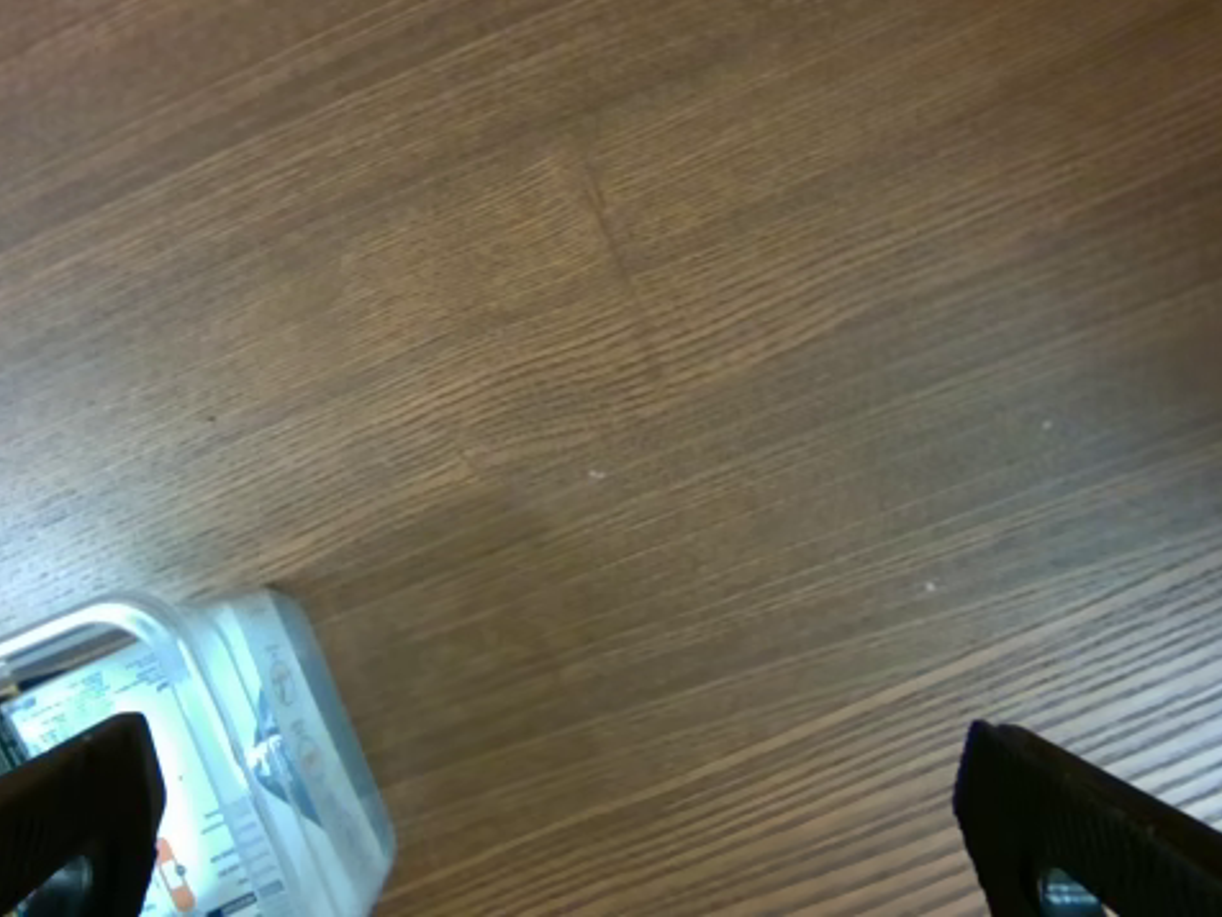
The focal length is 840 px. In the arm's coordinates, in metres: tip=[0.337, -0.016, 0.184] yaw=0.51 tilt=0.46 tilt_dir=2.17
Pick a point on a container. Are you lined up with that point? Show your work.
Container: at (293, 738)
Where the gripper would land: (606, 569)
Gap right in the picture ≈ -0.099 m
Gap up in the picture ≈ -0.051 m
Picture right, in the arm's axes = (cos(yaw), sin(yaw)) = (cos(0.51), sin(0.51)) = (0.873, 0.488)
Picture up, in the arm's axes = (-sin(yaw), cos(yaw)) = (-0.488, 0.873)
Move = gap right × picture right + gap up × picture up = -0.099 × (0.873, 0.488) + (-0.051) × (-0.488, 0.873) = (-0.062, -0.093) m
Goal = tip + move = (0.337, -0.016) + (-0.062, -0.093) = (0.275, -0.109) m
Distance to move = √((-0.062)² + (-0.093)²) = 0.112 m
Lined up (within 0.02 m)? 0.112 ≥ 0.02, so no
